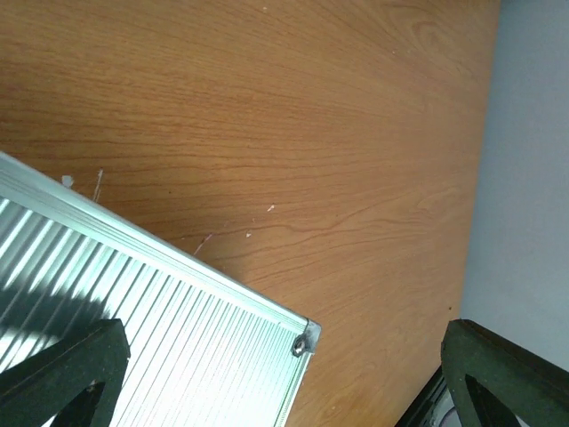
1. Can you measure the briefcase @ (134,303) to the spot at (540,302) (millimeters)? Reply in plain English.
Best guess: 693 mm.
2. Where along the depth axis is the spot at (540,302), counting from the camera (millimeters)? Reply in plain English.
Maybe 585 mm.
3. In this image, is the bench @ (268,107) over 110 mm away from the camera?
Yes.
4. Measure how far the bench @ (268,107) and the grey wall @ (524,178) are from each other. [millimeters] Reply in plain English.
roughly 567 mm
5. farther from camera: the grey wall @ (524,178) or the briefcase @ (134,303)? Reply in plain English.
I'd go with the grey wall.
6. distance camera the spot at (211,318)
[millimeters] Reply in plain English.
128 mm from the camera.
